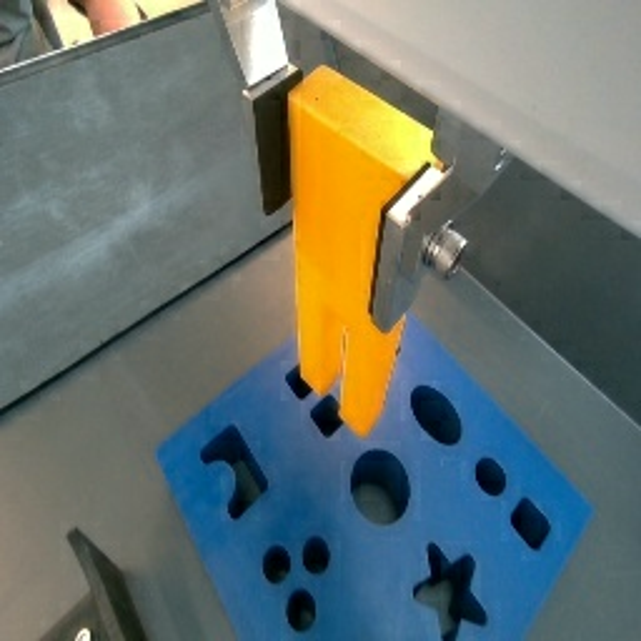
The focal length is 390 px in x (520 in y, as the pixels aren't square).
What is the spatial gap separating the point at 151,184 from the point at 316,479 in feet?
0.960

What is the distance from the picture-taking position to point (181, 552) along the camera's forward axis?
304mm

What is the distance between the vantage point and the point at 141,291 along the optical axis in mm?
406

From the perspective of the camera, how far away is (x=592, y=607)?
0.950 ft

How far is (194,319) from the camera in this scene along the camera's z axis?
1.355ft

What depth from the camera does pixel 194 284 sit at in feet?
1.409

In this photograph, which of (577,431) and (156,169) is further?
(156,169)

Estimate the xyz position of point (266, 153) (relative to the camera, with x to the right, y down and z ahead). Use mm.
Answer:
(-17, -44, 139)

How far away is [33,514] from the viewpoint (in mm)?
315

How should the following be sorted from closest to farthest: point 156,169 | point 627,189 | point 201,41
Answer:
point 627,189 < point 156,169 < point 201,41

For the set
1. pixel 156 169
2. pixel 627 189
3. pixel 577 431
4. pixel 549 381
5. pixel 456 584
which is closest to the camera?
pixel 627 189

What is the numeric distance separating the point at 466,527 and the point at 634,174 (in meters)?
0.247

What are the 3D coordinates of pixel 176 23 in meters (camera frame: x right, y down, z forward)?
(-0.153, -0.249, 0.432)

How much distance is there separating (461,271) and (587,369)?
145mm

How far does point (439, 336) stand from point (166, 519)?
0.289 m

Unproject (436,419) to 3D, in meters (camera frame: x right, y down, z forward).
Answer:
(0.107, 0.064, 0.337)

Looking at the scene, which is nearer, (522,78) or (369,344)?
(522,78)

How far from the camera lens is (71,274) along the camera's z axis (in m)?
0.380

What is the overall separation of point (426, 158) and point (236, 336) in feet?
1.022

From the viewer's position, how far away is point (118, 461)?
0.337 meters

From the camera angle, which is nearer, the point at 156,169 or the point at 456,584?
the point at 456,584

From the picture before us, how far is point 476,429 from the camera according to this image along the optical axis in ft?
0.998

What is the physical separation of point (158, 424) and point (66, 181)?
0.203m
